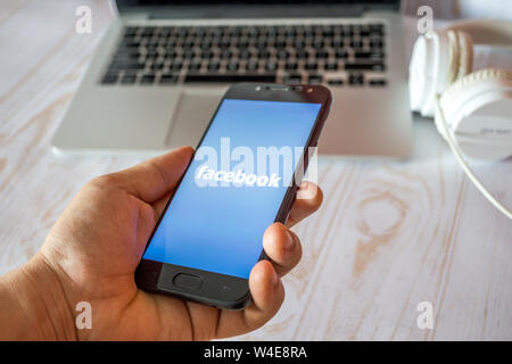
Depth estimate for the headphone ear cup at (x=431, y=69), please. In inches, please.
roughly 21.8 in
Let me know the depth of the laptop hinge. In inches, please.
roughly 27.6 in
What depth would a depth sensor at the camera report for the keyboard key at (x=229, y=77)? In inches, please.
roughly 25.2 in
Find out if the laptop keyboard is farther than 10 in from the camera
True or false?
true
Let me know the depth of pixel (x=60, y=43). In inches, please.
roughly 28.7 in
is the camera less than 30 in away from pixel (x=414, y=241)
True or false?
true
